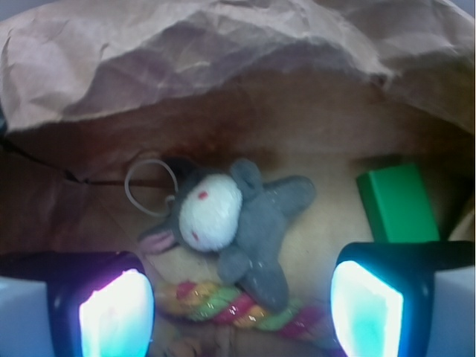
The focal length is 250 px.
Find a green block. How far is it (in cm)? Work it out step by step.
Location: (397, 203)
Opposite edges: (366, 217), (428, 198)
Size in the image = sqrt((428 - 366)^2 + (217 - 198)^2) = 65 px
Real size ≈ 3.3 cm
Depth = focal length * real size / size in the image = 250 * 3.3 / 65 = 12.7 cm
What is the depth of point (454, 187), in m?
0.131
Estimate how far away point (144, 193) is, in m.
0.138
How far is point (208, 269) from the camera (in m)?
0.121
